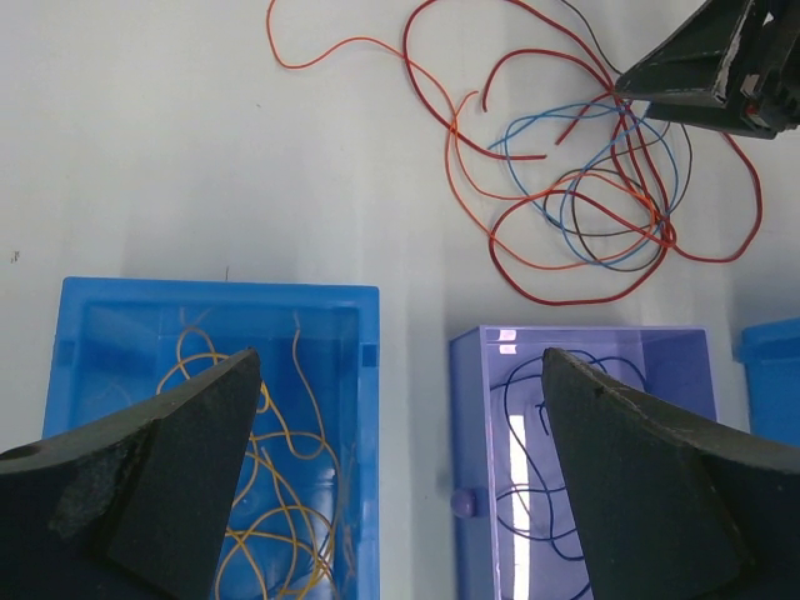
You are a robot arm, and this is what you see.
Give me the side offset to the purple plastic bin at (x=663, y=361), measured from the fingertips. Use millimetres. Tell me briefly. 202 millimetres to the right.
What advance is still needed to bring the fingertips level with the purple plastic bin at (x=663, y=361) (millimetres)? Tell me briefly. It's 122 millimetres.
